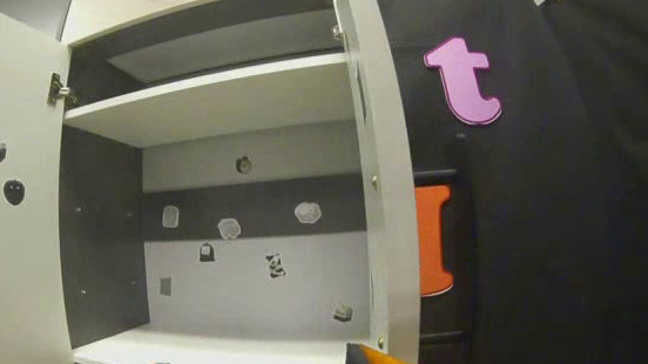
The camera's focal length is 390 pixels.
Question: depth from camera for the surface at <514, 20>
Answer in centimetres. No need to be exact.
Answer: 94

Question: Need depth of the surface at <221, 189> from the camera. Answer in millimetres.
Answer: 766

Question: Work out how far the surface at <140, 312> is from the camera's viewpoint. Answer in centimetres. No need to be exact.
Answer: 70

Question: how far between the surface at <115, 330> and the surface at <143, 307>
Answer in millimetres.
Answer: 119

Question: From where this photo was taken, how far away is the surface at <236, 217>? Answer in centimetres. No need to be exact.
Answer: 75

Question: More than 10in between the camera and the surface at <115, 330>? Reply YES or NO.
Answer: YES

